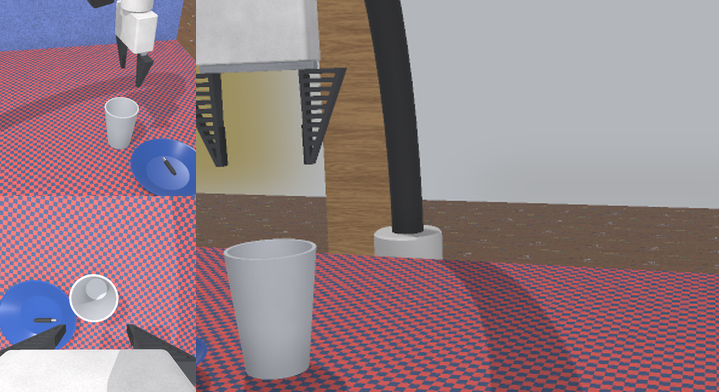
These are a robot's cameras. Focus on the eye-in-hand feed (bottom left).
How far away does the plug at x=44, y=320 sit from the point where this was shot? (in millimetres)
321 millimeters

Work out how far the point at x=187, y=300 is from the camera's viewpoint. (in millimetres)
317 millimeters

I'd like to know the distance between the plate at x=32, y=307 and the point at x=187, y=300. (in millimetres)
329 millimeters

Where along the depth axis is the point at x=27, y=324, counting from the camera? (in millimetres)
334 millimeters

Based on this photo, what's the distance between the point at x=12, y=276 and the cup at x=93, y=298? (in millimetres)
170 millimeters

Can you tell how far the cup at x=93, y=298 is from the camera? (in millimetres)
319 millimeters

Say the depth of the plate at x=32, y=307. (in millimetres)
327 millimeters

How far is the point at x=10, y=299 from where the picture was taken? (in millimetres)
312 millimeters

